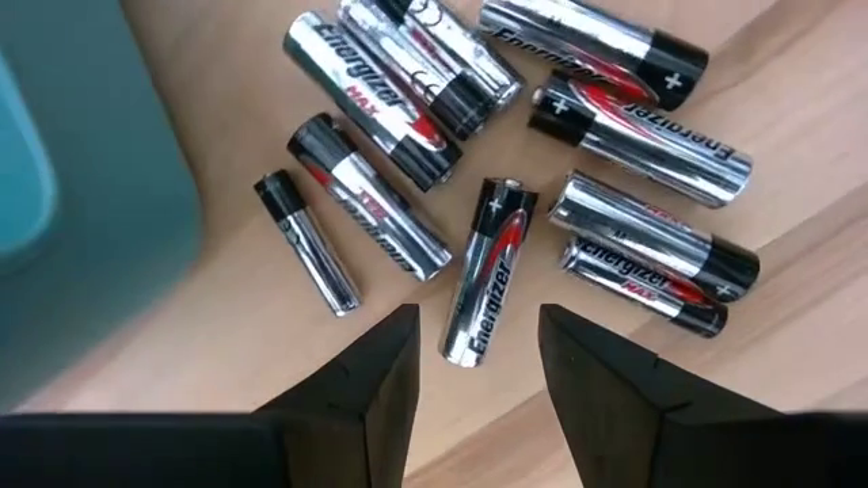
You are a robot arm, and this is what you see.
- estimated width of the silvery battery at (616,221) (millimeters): 13
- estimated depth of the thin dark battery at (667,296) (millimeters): 108
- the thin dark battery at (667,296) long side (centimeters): 4
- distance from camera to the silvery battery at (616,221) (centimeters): 10
